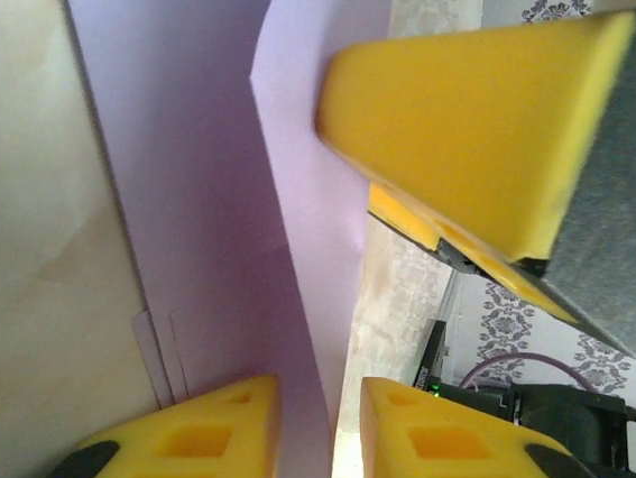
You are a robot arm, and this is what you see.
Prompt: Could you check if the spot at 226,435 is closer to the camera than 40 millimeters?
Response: No.

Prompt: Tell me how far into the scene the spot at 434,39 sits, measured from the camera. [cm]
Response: 6.0 centimeters.

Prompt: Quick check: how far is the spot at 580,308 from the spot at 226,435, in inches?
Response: 2.3 inches.

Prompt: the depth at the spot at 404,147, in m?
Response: 0.063 meters.

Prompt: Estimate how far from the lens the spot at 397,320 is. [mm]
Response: 266 millimeters.

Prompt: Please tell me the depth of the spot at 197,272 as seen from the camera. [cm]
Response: 7.8 centimeters.

